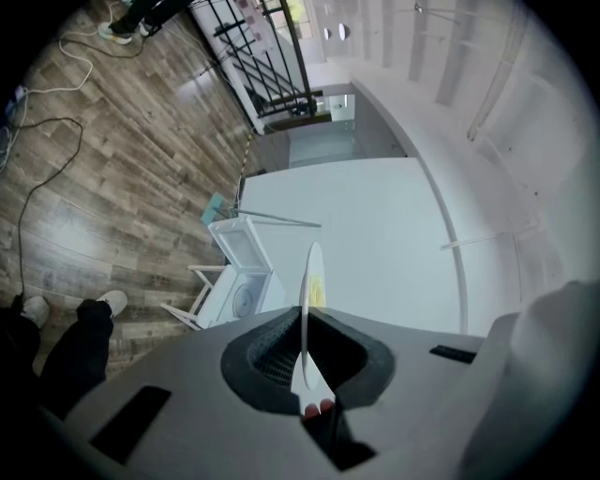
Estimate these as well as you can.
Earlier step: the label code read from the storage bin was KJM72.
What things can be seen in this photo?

Wood-look floor, cables, people's feet, black railing, white open-doored box, thin white object in a gripper

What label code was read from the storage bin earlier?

KJM72

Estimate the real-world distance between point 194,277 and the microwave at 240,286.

1.5 ft

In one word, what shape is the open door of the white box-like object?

Rectangular

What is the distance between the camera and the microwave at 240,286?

2.6 ft

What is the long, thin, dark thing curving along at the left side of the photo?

It is a black cable lying on the floor.

